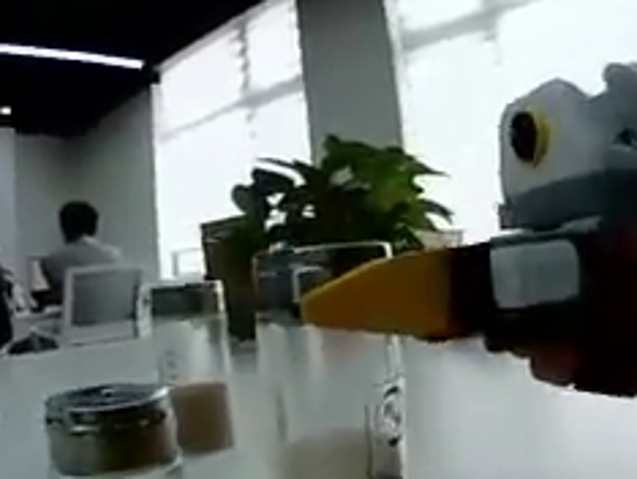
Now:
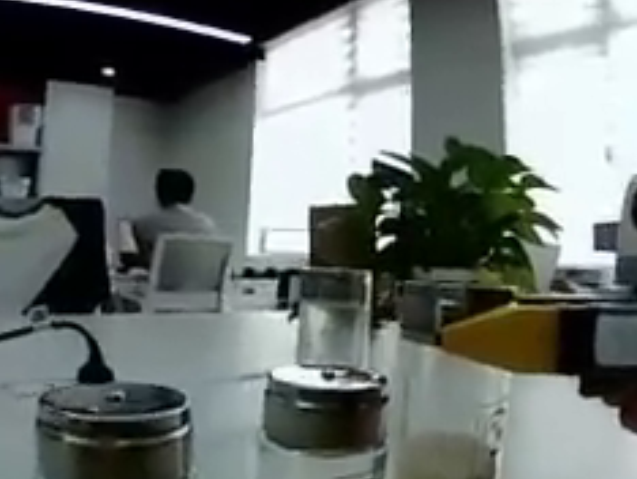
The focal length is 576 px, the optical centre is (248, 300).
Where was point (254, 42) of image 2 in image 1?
[148, 66]
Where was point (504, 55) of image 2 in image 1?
[394, 51]
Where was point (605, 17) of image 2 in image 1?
[492, 1]
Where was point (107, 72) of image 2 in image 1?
[5, 111]
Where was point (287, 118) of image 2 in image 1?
[186, 138]
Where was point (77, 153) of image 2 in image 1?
out of view
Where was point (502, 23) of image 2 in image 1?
[389, 19]
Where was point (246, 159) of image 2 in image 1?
[150, 184]
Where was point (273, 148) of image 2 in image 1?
[175, 170]
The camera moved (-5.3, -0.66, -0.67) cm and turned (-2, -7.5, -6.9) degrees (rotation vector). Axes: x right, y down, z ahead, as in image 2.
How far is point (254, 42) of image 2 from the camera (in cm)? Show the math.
Same point in image 1: (148, 66)
Lens distortion: too large to triangulate
Estimated depth ≈ 426.4 cm
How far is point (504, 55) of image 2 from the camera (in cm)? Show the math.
Same point in image 1: (394, 51)
Lens distortion: too large to triangulate
Estimated depth ≈ 249.6 cm
